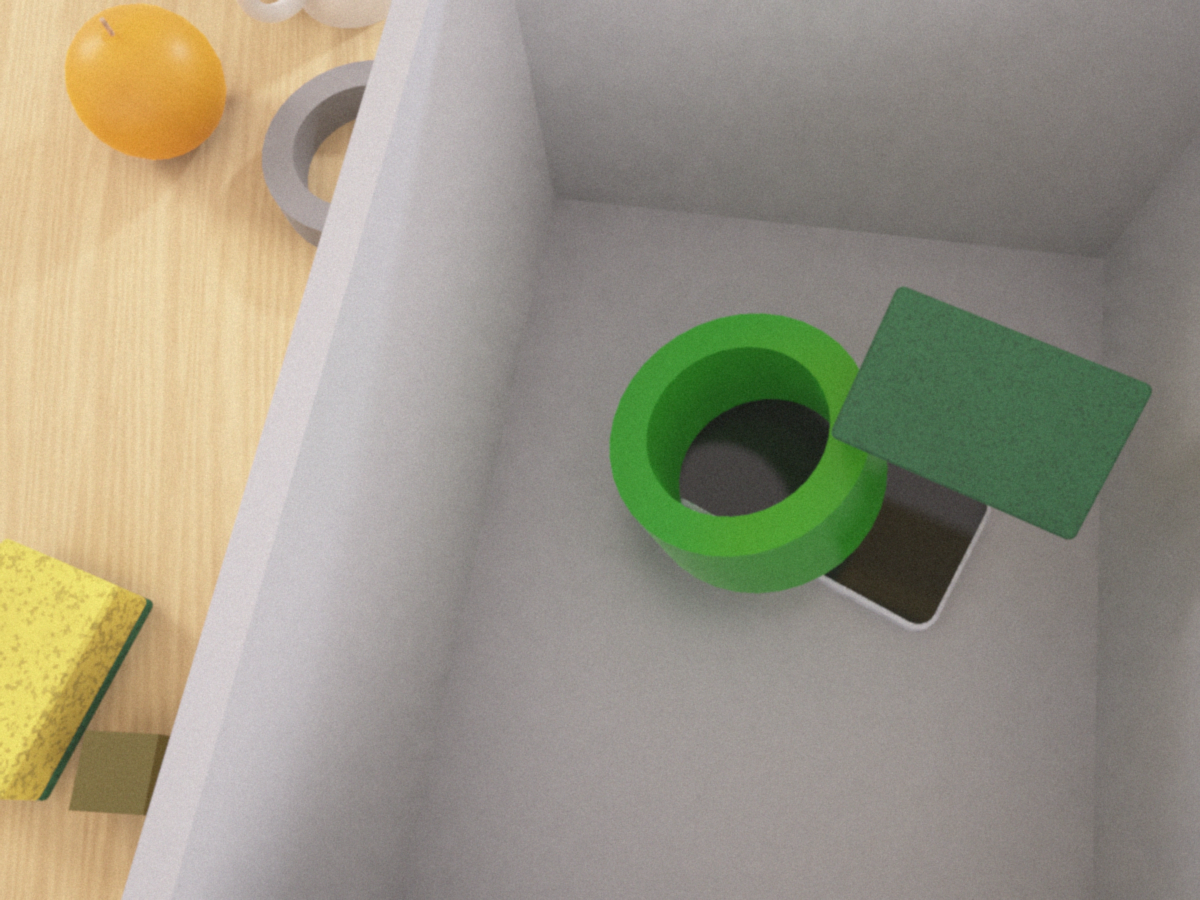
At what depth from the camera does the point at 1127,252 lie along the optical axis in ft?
1.564

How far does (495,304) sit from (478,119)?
0.088 meters

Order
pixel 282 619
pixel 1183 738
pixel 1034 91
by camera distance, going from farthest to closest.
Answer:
1. pixel 1034 91
2. pixel 1183 738
3. pixel 282 619

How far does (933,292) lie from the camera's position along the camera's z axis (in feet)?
1.669

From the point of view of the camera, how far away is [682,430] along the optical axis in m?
0.465

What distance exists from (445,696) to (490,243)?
0.654 ft

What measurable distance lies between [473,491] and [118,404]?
0.668 feet

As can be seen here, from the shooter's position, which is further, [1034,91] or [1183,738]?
[1034,91]

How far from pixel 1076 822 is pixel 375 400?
33.1 cm

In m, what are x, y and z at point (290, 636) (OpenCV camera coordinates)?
(-0.084, 0.050, 0.279)

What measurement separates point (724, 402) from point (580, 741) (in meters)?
0.164

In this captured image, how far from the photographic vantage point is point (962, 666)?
44.7cm

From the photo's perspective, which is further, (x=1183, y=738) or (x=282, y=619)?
(x=1183, y=738)

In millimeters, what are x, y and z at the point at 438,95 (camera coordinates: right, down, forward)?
(-53, -116, 337)

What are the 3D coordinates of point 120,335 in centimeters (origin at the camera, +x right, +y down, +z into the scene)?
(-25.0, -6.0, 53.7)

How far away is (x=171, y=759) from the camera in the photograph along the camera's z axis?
0.244 m

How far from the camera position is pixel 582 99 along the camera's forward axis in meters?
0.463

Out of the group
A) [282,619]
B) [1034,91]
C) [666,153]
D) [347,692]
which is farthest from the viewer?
[666,153]

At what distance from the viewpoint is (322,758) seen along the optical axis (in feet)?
1.039

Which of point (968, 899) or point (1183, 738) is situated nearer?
point (1183, 738)

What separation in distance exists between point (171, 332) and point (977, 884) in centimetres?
46.0

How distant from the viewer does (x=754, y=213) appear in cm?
52.4

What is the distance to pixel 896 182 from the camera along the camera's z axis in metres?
0.480
